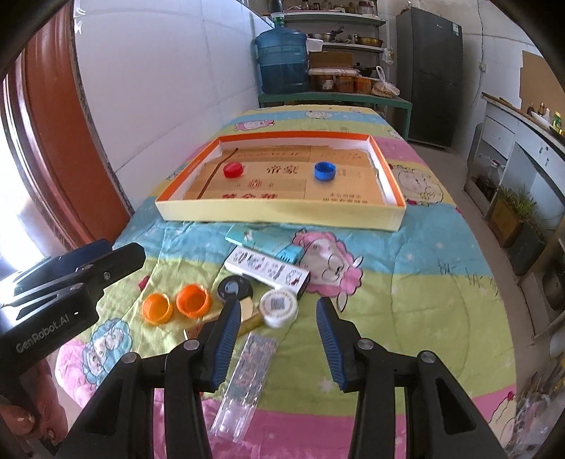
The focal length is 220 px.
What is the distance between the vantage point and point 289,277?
0.180m

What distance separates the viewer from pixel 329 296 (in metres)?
0.173

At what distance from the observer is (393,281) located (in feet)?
0.581

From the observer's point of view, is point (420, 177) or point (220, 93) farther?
point (220, 93)

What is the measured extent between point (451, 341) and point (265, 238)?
201 mm

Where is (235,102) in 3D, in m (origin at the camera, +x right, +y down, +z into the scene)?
(-0.165, -0.533, 0.658)

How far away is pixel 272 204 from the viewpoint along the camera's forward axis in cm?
21.9

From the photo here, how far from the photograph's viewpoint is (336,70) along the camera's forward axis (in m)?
0.824

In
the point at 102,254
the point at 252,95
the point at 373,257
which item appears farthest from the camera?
the point at 252,95

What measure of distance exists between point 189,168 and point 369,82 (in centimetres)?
110.8

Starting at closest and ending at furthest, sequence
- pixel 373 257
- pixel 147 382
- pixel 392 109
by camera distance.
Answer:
pixel 147 382
pixel 373 257
pixel 392 109

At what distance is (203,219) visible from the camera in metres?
0.254

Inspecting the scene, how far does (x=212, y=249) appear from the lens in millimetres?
226

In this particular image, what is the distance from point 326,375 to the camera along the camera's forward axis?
132 millimetres

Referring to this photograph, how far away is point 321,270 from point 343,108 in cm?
72.3

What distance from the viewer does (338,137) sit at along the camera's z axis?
35.7cm

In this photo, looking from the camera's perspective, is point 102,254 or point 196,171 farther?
point 196,171

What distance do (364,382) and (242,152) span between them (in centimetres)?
41.0

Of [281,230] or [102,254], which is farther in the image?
[281,230]

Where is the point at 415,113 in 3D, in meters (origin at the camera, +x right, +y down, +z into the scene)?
(1.270, -1.252, 1.443)

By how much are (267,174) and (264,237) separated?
5.30 inches

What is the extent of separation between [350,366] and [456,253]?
215mm

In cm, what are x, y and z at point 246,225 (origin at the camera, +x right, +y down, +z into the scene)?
(-3.8, -2.4, 24.0)
